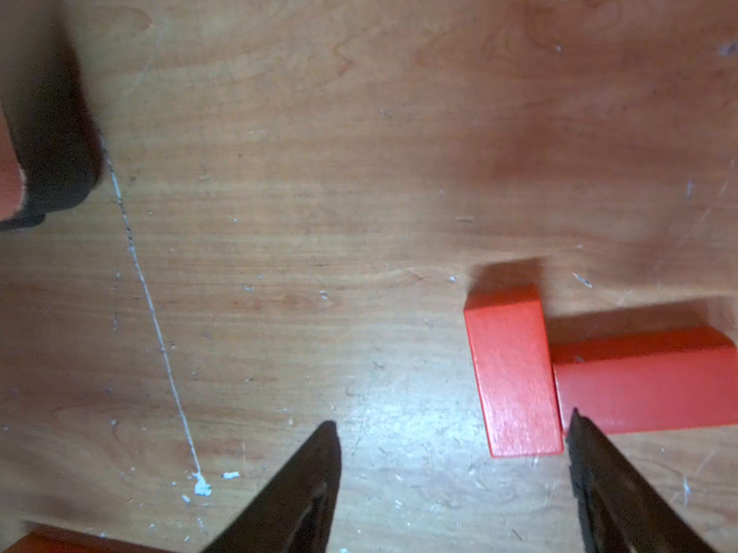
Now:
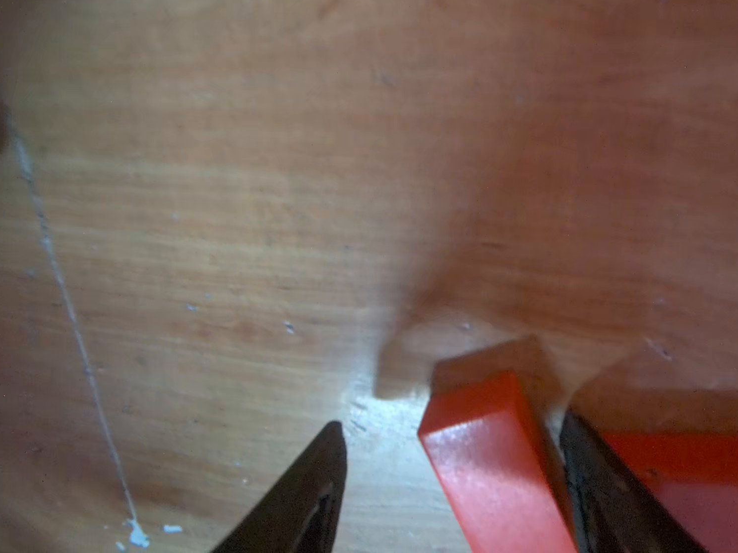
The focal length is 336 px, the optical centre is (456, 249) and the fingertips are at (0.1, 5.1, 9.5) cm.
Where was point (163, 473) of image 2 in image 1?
[223, 427]
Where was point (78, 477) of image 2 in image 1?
[150, 442]
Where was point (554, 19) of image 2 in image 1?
[493, 69]
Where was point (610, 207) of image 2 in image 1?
[540, 187]
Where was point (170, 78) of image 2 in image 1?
[232, 122]
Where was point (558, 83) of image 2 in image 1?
[499, 109]
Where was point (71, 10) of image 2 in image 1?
[159, 79]
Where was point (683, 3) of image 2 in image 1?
[570, 55]
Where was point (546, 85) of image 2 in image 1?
[491, 111]
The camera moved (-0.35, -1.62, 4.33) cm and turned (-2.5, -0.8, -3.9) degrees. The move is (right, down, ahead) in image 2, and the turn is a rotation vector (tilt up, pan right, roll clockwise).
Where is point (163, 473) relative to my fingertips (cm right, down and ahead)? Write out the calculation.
In image 1: (223, 427)
Lens distortion: small
With the camera's turn undone = (223, 427) rotated by (2.5, 0.8, 3.9) degrees = (224, 392)
Shift in y = 392 − 473 = -81 px
Pixels from centre = 392 − 249 = 143 px
Depth = (focal length × move down − pixels from centre × move ahead) ÷ shift = (336 × (-1.62) − 143 × 4.33) ÷ (-81) = (-544.32 − 619.19) ÷ (-81) = -1163.51 ÷ (-81) = 14.4 cm
Right of the camera ≈ -12.6 cm
Down from the camera ≈ 9.0 cm
Offset = (right, down, depth) − fingertips = (-12.6, 9.0, 14.4) − (0.1, 5.1, 9.5) = (-12.7, 3.9, 4.9) cm
Is that point where the fingertips would close? no
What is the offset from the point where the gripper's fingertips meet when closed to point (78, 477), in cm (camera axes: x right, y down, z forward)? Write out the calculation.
In image 1: (150, 442)
Lens distortion: small
With the camera's turn undone = (150, 442) rotated by (2.5, 0.8, 3.9) degrees = (154, 401)
Shift in x = 154 − 78 = 76 px
Pixels from centre = 154 − 456 = -302 px
Depth = (focal length × move right − pixels from centre × move ahead) ÷ shift = (336 × (-0.35) − (-302) × 4.33) ÷ 76 = (-117.6 − (-1307.66)) ÷ 76 = 1190.06 ÷ 76 = 15.7 cm
Right of the camera ≈ -17.7 cm
Down from the camera ≈ 10.0 cm
Offset = (right, down, depth) − fingertips = (-17.7, 10.0, 15.7) − (0.1, 5.1, 9.5) = (-17.8, 4.9, 6.2) cm
Is that point where the fingertips would close? no
